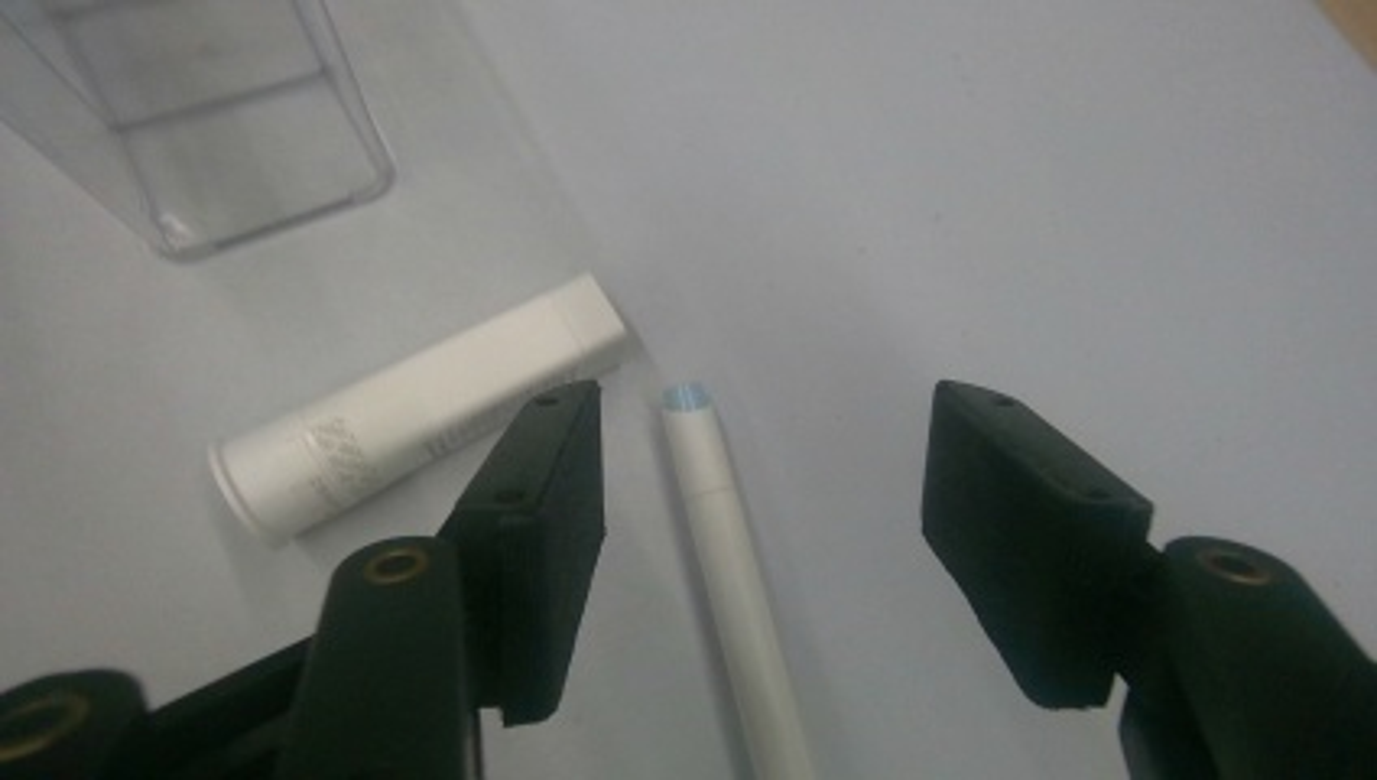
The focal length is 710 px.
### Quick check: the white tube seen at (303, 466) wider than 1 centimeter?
yep

